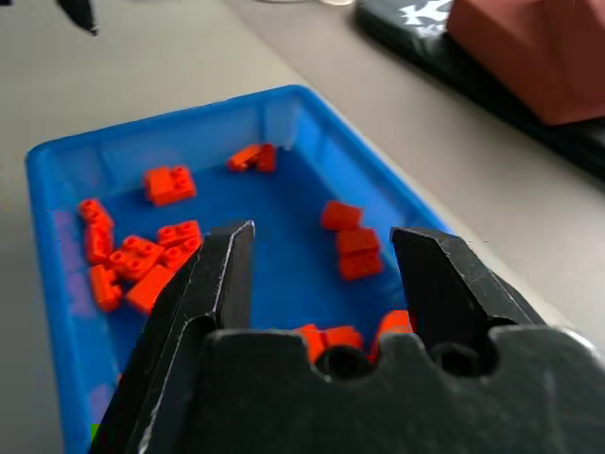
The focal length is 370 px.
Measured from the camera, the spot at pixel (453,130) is 0.412m away.
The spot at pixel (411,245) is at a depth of 0.095m.
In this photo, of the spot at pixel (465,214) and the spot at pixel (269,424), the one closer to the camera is the spot at pixel (269,424).
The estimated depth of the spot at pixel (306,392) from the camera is 0.053m.
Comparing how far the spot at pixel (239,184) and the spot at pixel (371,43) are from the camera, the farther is the spot at pixel (371,43).
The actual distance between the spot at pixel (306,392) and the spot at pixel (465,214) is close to 0.310m.
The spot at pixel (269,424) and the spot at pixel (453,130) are 0.425m apart.
